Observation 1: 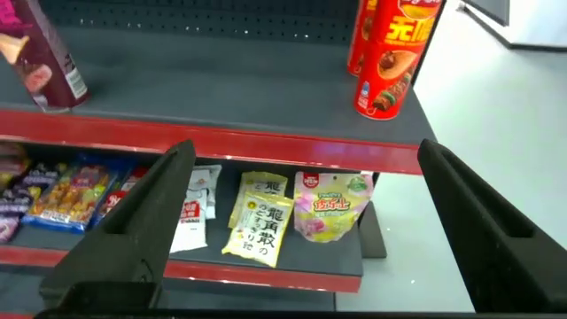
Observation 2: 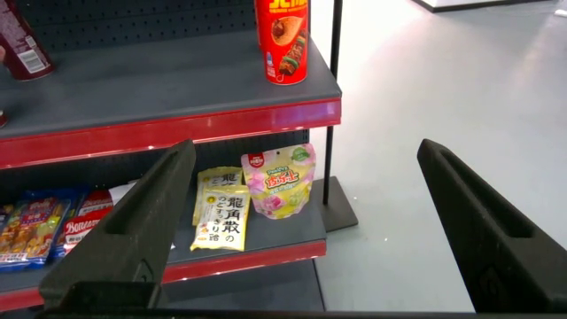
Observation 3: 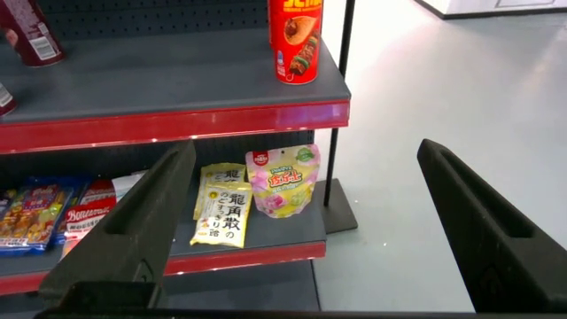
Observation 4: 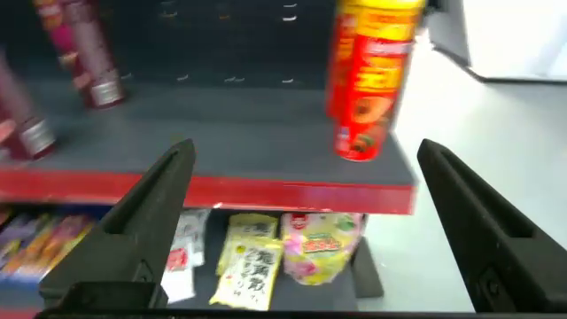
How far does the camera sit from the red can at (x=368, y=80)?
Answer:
About 14.0 inches
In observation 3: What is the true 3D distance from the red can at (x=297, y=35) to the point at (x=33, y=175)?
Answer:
About 36.0 inches
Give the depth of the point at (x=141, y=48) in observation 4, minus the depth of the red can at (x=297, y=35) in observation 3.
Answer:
7.5 inches
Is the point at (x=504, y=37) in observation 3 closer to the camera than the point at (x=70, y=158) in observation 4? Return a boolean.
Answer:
False
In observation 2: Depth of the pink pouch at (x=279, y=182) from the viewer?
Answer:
About 28.2 inches
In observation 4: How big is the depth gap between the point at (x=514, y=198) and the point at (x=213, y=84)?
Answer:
About 45.5 inches
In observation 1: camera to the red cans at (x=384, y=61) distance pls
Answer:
About 14.0 inches
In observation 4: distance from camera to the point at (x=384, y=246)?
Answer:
About 58.6 inches
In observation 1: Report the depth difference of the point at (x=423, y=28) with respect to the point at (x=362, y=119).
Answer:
About -3.2 inches
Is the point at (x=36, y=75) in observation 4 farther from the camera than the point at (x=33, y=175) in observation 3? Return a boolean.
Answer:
False
